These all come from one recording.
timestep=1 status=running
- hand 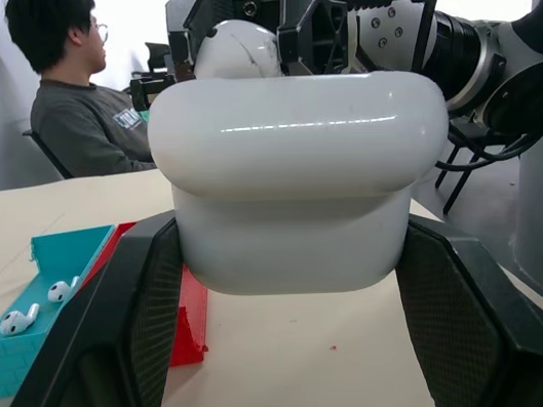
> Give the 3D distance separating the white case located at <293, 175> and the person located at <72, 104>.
101.8 cm.
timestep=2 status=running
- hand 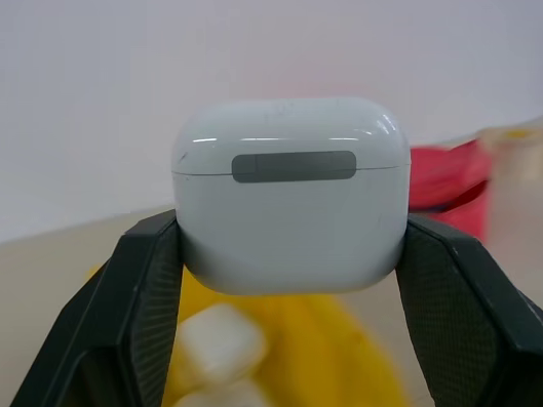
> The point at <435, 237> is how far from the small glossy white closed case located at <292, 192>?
3.0 cm.
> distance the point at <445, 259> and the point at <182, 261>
5.6 cm.
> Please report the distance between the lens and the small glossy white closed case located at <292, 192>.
8.4 cm.
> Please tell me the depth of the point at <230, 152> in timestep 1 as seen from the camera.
7.0 cm.
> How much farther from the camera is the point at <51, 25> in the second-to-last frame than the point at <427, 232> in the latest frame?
88.4 cm.
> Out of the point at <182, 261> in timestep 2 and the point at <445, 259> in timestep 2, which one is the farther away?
The point at <182, 261> in timestep 2.
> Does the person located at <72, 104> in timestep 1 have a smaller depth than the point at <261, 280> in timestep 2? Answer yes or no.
No.
